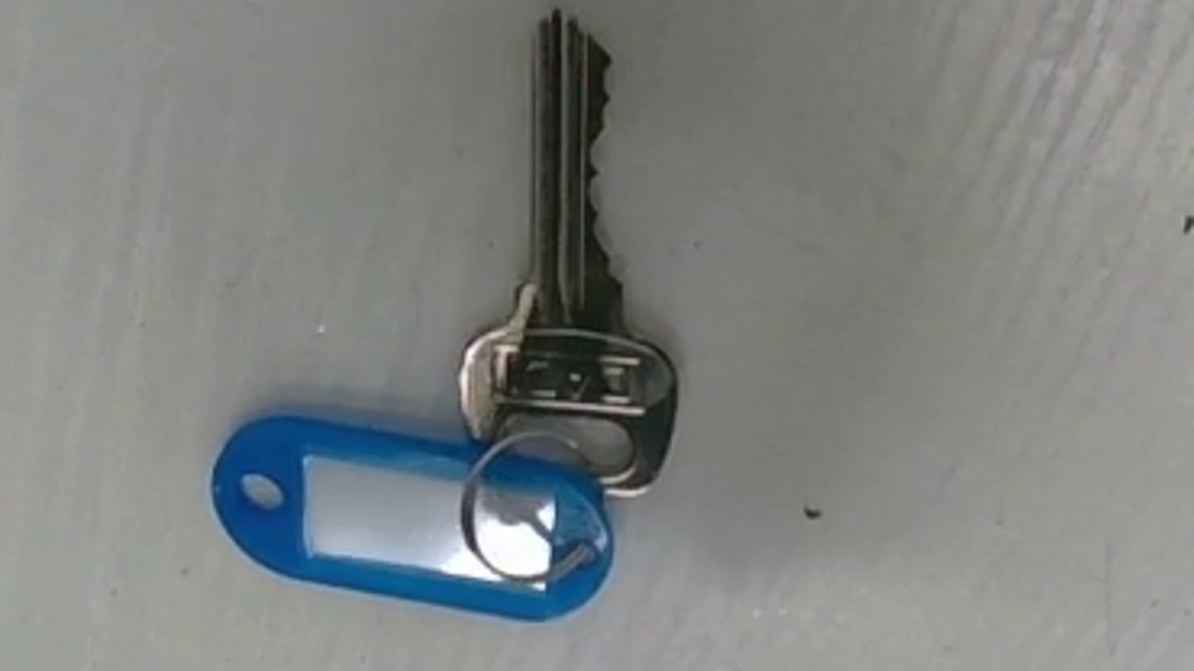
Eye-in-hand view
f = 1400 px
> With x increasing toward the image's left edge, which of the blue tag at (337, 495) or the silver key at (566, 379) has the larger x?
the blue tag
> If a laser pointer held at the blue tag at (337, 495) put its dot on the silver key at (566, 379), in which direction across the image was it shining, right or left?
right
